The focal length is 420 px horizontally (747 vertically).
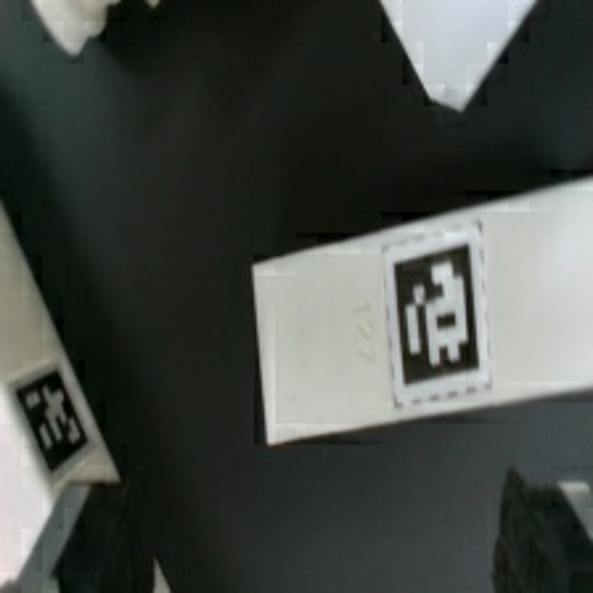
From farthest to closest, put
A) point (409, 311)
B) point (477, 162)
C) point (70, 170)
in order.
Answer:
1. point (70, 170)
2. point (477, 162)
3. point (409, 311)

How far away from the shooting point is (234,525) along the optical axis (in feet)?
0.519

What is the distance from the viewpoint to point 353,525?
0.151m

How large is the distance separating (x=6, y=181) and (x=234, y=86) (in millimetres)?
96

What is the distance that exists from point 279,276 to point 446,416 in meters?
0.067

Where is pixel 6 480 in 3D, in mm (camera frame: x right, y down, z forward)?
(-108, 39, 153)

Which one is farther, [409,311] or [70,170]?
[70,170]

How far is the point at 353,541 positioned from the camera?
0.497 ft

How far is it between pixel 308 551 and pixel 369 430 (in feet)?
0.113

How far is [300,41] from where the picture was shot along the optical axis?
0.145 meters

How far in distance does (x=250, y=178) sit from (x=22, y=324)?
0.090 m

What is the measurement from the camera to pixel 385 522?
0.149 metres

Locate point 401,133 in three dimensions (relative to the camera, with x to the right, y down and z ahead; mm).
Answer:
(34, -30, 142)

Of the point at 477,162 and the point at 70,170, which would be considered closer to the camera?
the point at 477,162

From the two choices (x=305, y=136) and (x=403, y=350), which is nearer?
(x=403, y=350)

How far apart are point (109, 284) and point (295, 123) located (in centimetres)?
7.9

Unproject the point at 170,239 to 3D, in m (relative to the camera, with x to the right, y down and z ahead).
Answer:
(-0.049, -0.011, 0.156)

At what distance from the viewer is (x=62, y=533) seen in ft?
0.229

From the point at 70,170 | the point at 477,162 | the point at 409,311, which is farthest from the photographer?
the point at 70,170

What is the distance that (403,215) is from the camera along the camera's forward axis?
143 mm

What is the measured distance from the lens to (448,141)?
5.49 inches

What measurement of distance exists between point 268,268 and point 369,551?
0.238 feet

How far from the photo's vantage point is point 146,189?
6.18 inches
